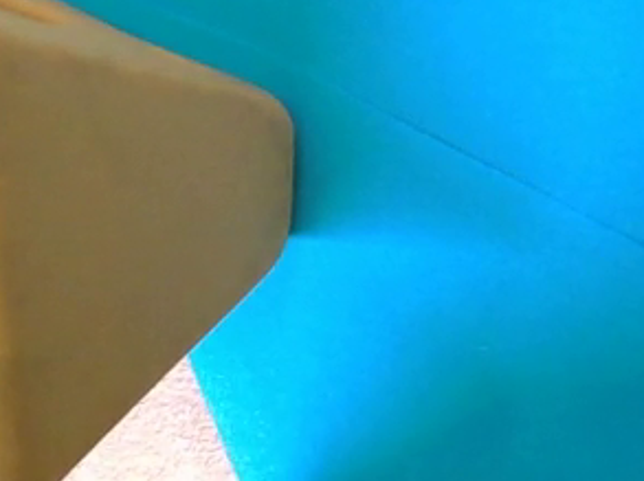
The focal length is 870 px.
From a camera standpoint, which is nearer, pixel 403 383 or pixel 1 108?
pixel 1 108

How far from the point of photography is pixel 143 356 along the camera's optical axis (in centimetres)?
6.4

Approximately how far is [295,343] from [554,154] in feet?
0.11

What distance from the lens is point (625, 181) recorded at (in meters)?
0.06

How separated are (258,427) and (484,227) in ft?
0.12

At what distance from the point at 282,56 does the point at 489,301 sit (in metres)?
0.03

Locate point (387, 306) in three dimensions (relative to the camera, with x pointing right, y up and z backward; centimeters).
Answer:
(0.6, -0.6, -7.8)

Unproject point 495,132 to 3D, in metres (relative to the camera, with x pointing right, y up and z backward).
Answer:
(0.013, 0.008, -0.068)

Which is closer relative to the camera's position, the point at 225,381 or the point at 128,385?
the point at 128,385

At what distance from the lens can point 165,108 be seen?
0.196ft

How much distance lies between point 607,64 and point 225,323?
0.156 ft

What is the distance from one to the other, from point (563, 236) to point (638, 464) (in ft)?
0.06

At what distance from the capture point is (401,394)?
79 millimetres

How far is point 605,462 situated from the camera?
0.224 feet

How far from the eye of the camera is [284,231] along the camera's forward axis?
80 mm

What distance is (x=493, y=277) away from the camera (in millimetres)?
71

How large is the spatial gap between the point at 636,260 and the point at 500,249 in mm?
11

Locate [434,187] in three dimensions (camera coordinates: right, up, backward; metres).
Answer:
(0.009, 0.004, -0.072)

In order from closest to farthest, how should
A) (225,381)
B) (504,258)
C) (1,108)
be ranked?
(1,108) < (504,258) < (225,381)

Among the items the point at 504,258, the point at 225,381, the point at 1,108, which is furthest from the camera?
the point at 225,381

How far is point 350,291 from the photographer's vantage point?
0.08m

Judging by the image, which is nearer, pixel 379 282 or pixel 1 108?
pixel 1 108

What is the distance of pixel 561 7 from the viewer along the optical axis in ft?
0.21
